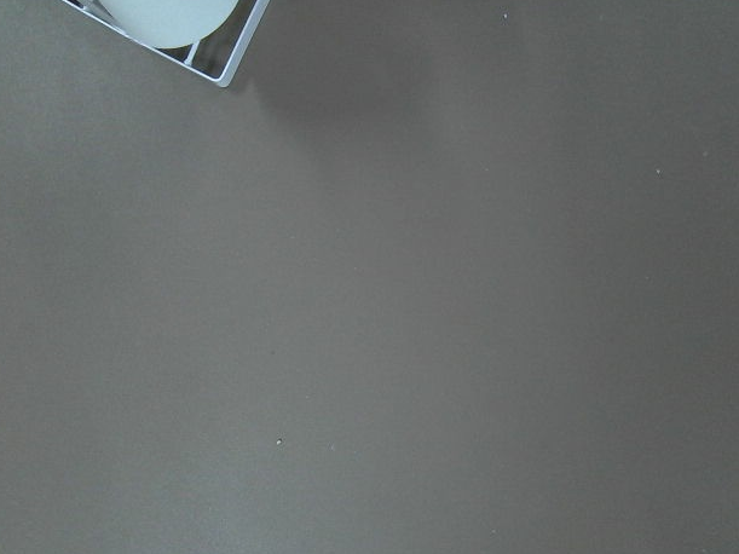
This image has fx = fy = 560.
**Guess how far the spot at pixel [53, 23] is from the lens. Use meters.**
0.387 m

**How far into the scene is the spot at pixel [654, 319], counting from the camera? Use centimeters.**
36.0 cm

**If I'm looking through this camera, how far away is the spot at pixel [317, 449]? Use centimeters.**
38.6 cm

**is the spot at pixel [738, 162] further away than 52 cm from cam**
No

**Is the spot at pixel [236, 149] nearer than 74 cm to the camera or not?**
Yes

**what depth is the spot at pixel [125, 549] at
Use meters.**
0.403 m

